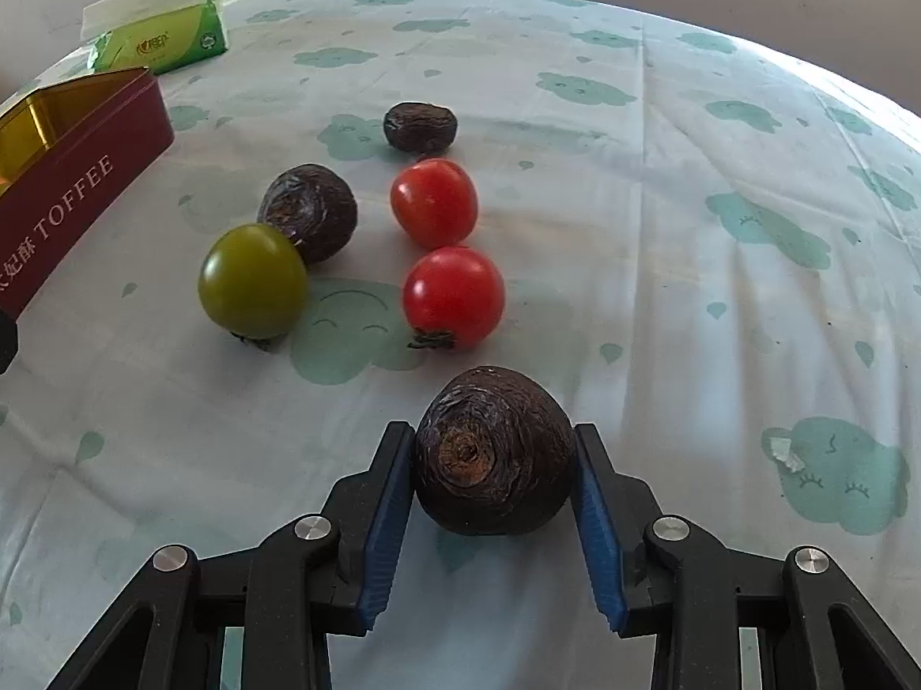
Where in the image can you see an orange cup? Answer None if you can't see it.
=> None
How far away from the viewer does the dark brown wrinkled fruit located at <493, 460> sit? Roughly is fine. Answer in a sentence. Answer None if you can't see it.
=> The camera's distance to the dark brown wrinkled fruit located at <493, 460> comes out to 4 inches.
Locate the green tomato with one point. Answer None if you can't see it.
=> <252, 280>
